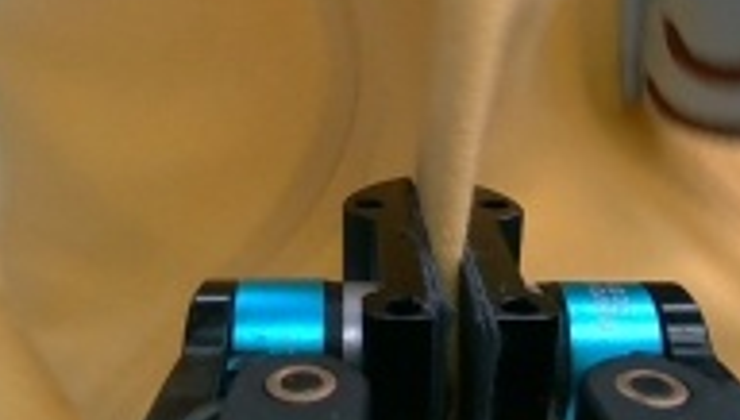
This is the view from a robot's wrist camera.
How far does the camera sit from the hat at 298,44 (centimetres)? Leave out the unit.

13.8

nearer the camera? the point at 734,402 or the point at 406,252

point at 734,402

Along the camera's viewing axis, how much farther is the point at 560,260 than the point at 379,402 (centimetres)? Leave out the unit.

6.1

